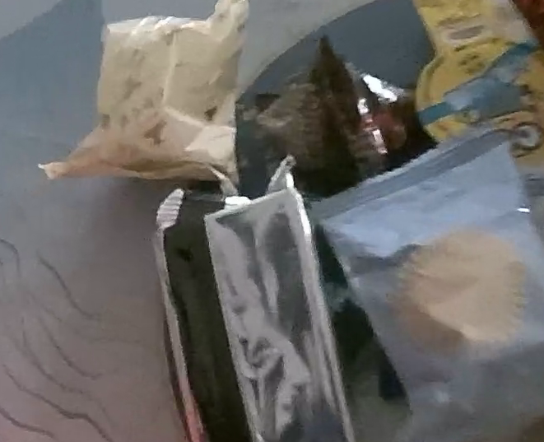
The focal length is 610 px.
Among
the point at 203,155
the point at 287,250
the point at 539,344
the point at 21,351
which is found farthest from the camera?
the point at 21,351

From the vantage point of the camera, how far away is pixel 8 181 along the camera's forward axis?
0.255m

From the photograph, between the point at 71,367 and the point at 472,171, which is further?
the point at 71,367

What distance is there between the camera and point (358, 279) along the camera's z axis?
0.538ft

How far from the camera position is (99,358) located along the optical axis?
210 millimetres

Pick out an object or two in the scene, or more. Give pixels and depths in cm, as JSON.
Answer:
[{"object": "silver foil pack", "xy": [282, 374], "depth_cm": 15.9}, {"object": "light blue biscuit pack", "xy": [463, 309], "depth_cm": 14.6}, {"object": "dark pack", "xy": [323, 111], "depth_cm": 18.0}, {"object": "cream patterned bag", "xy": [167, 103], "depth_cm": 19.2}, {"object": "yellow cartoon pack", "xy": [488, 95], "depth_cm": 19.0}, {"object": "dark round bowl", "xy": [290, 53], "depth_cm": 23.1}]

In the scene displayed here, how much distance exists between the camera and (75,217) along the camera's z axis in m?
0.235

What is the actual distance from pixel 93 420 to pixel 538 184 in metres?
0.168

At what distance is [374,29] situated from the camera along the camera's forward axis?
0.223 meters

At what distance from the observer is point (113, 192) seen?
233 mm

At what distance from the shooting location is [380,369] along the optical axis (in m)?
0.177

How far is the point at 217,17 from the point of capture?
0.211m

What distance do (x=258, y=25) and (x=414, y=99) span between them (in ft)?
0.255

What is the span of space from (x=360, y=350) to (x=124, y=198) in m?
0.108

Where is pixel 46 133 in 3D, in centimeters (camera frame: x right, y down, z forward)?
(-10.0, -4.1, 25.8)

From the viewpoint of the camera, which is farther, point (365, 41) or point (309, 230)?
point (365, 41)

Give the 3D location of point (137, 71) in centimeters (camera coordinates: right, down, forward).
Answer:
(-4.5, -5.1, 19.6)

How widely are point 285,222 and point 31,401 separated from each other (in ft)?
0.411
